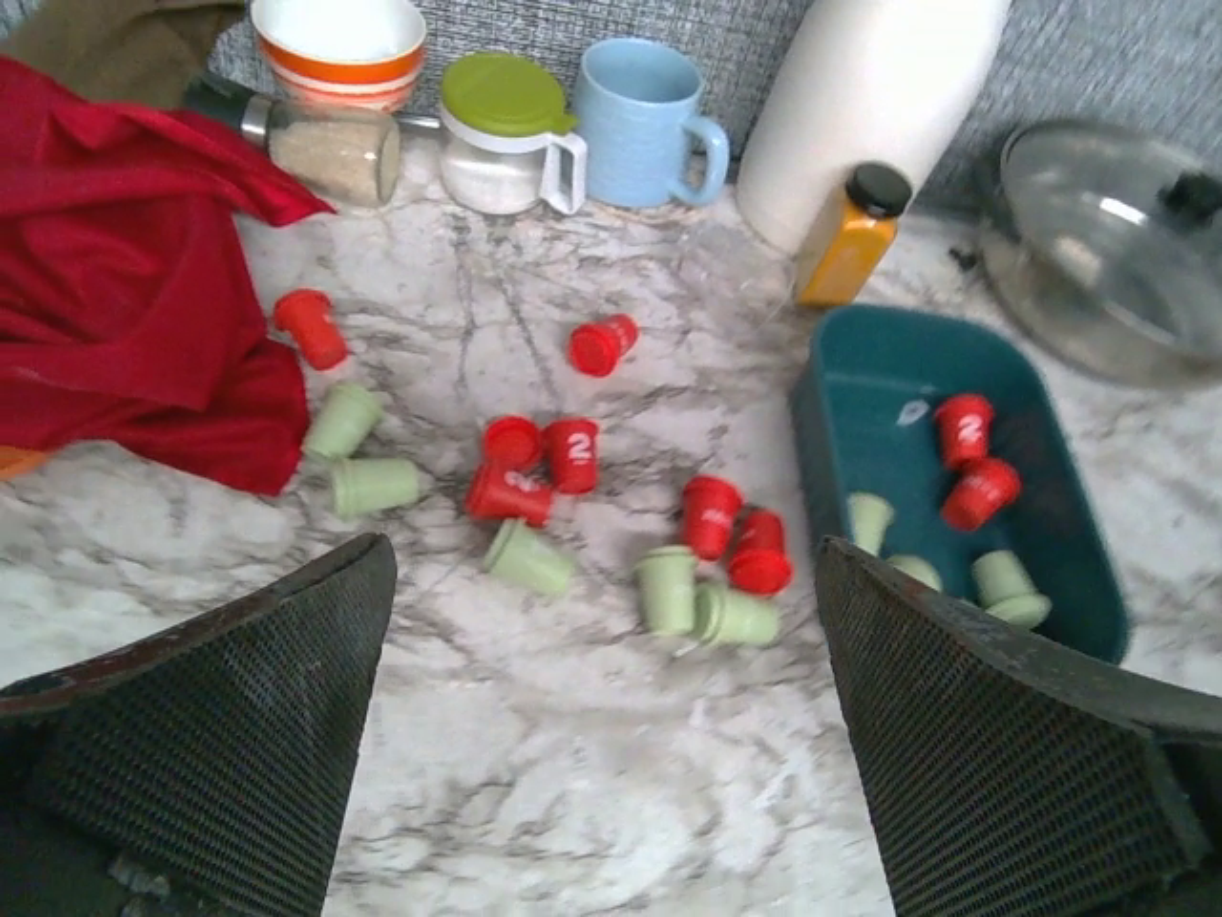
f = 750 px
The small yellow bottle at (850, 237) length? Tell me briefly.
Maybe 4.3 inches.

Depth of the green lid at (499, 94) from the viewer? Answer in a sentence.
The green lid at (499, 94) sits about 19.8 inches away.

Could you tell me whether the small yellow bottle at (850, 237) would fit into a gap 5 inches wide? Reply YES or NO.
YES.

